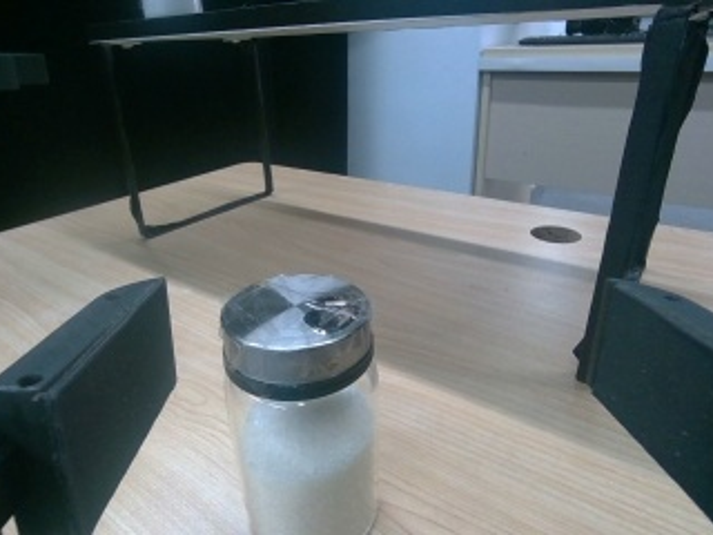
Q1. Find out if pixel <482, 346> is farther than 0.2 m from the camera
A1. yes

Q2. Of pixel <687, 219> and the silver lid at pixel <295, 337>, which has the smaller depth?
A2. The silver lid at pixel <295, 337> is nearer.

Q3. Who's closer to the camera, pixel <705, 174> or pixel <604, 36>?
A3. It's pixel <705, 174>.

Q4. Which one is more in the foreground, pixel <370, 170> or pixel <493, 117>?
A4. Pixel <493, 117>, by the look of it.

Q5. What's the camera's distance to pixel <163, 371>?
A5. About 0.09 m.

